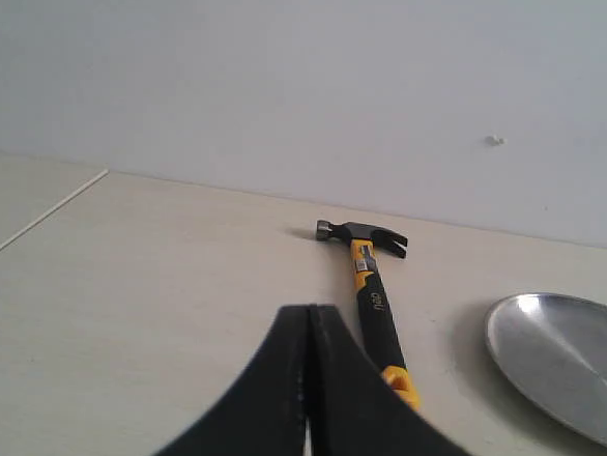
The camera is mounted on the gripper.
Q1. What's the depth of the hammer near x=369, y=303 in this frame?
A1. approximately 46.7 centimeters

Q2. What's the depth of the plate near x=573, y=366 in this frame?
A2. approximately 45.6 centimeters

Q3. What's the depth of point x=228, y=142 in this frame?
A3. approximately 67.4 centimeters

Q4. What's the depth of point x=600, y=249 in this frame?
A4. approximately 67.6 centimeters

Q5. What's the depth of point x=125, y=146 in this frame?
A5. approximately 70.0 centimeters

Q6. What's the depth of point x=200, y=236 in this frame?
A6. approximately 58.9 centimeters

